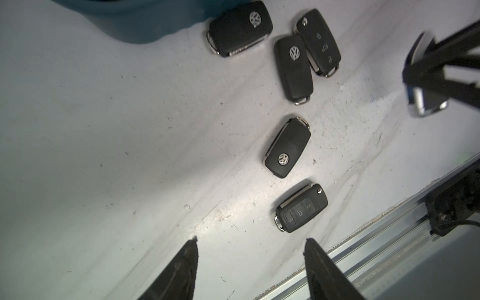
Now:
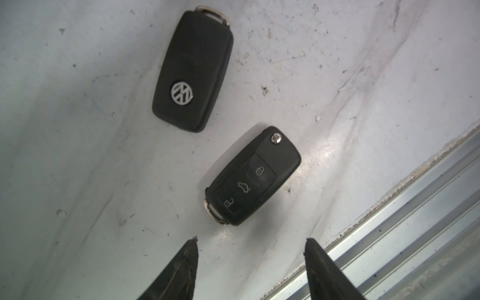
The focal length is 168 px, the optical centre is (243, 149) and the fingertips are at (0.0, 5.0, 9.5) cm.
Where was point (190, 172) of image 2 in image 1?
[267, 197]
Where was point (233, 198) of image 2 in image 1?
[292, 217]
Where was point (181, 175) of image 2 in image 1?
[262, 198]
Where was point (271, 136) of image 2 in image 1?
[317, 189]
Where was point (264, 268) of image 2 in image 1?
[291, 260]
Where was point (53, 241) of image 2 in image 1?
[176, 224]
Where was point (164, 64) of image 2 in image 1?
[273, 139]
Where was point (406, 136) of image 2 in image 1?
[372, 200]
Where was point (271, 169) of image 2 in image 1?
[314, 206]
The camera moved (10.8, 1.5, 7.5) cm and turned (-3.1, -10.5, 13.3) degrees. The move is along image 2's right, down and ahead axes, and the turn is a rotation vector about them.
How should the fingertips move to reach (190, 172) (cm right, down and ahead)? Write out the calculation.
In image 1: (267, 197)
Lens distortion: small
Without the rotation = (267, 197) rotated by (3.1, 10.5, -13.3) degrees = (309, 179)
Disparity in x = 309 - 190 = 119 px
Pixels from centre = 309 - 243 = 66 px
Depth = (focal length * move right - pixels from centre * move ahead) / disparity = (168 * 10.8 - 66 * 7.5) / 119 = (1814.4 - 495) / 119 = 1319.4 / 119 = 11.1 cm
Right of the camera = (x - centre x) * depth / focal length = (190 - 243) * 11.1 / 168 = -3.5 cm
Down from the camera = (y - centre y) * depth / focal length = (172 - 149) * 11.1 / 168 = 1.5 cm
From the fingertips = (right, down, depth) - fingertips = (-3.5, 1.5, 11.1) - (0.0, 5.0, 9.5) = (-3.5, -3.5, 1.6) cm
Would closing now pinch that exact spot? no
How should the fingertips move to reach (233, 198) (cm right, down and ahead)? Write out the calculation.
In image 1: (292, 217)
Lens distortion: small
Without the rotation = (292, 217) rotated by (3.1, 10.5, -13.3) degrees = (341, 194)
Disparity in x = 341 - 233 = 108 px
Pixels from centre = 341 - 243 = 98 px
Depth = (focal length * move right - pixels from centre * move ahead) / disparity = (168 * 10.8 - 98 * 7.5) / 108 = (1814.4 - 735) / 108 = 1079.4 / 108 = 10.0 cm
Right of the camera ~ -0.6 cm
Down from the camera ~ 2.7 cm
From the fingertips = (right, down, depth) - fingertips = (-0.6, 2.7, 10.0) - (0.0, 5.0, 9.5) = (-0.6, -2.3, 0.5) cm
Would closing now pinch that exact spot? no
